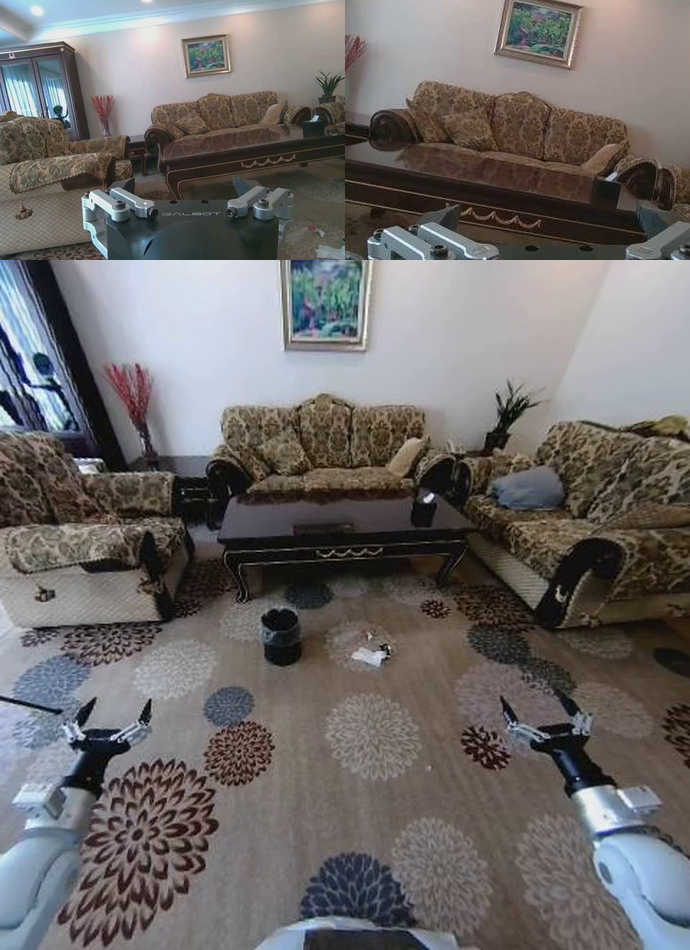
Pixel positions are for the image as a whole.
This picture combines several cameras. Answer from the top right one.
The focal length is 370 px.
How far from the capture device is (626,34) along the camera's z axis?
12.267ft

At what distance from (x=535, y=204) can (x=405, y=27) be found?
2.700 m

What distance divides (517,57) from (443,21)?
32.27 inches

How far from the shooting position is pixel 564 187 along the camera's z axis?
200.6 centimetres

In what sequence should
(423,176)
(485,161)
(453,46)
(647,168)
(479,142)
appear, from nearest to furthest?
(423,176) < (485,161) < (647,168) < (479,142) < (453,46)

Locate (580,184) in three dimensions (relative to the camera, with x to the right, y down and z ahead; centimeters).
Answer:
(37.1, 32.1, 219.5)

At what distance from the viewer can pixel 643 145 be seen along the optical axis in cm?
379.3

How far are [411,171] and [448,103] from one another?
1.810m

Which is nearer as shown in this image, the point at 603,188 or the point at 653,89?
the point at 603,188

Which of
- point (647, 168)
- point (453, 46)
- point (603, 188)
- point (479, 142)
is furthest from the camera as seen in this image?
point (453, 46)

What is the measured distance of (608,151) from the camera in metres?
3.133

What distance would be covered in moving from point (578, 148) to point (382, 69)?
2.085m

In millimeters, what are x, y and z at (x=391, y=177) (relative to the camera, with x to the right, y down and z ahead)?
(-578, 218, 1727)

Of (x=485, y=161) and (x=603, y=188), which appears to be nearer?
(x=603, y=188)

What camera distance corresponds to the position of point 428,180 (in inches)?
67.52

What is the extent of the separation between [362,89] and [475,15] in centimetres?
135.7

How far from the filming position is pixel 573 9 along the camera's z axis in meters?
3.709

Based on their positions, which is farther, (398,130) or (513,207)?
(398,130)

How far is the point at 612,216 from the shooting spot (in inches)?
68.65

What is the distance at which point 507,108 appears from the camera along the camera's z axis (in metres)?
3.516

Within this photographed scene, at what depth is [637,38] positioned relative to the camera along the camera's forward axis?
12.274 feet

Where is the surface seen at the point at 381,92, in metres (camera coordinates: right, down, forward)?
(-1.359, -0.372, 3.771)

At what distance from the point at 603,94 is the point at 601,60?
0.348m
